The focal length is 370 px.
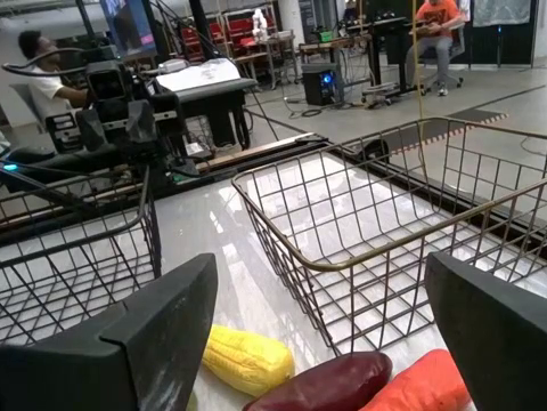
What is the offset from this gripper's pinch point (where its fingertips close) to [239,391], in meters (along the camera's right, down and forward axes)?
(-0.043, 0.139, 0.208)

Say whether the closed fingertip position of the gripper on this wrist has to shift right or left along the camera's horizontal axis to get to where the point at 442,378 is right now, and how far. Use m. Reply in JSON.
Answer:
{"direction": "right", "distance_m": 0.100}

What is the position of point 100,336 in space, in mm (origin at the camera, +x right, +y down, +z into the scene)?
(-29, 22, 63)

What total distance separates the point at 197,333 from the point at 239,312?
332 mm

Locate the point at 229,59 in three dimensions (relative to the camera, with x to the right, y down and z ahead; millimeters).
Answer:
(-166, -554, 1421)

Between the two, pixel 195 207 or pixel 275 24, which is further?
pixel 275 24

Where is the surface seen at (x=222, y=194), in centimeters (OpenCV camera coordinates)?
(-9.9, -2.1, 73.4)

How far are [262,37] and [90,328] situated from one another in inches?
223.93

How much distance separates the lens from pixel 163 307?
0.240 ft

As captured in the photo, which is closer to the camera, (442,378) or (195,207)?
(442,378)

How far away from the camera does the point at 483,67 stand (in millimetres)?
5545

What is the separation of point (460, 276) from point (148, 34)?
1.137 m

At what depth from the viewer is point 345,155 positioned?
755mm

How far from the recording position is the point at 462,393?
0.240 m

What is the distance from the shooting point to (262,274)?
0.465 metres

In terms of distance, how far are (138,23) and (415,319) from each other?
1.075m

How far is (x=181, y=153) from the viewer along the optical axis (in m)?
0.845

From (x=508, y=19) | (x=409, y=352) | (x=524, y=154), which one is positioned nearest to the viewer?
(x=409, y=352)

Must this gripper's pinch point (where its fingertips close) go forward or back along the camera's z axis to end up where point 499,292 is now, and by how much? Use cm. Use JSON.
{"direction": "back", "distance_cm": 3.2}

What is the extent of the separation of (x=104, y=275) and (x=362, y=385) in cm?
41.3

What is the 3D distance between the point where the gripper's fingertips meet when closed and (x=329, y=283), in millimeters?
319

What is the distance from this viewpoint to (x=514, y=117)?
3.392 m

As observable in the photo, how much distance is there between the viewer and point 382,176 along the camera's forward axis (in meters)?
0.655

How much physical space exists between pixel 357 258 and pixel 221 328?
0.165 meters

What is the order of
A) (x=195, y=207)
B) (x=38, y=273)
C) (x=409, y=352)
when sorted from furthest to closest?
(x=195, y=207), (x=38, y=273), (x=409, y=352)

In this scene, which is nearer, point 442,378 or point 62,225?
point 442,378

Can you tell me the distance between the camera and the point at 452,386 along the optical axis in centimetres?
24.1
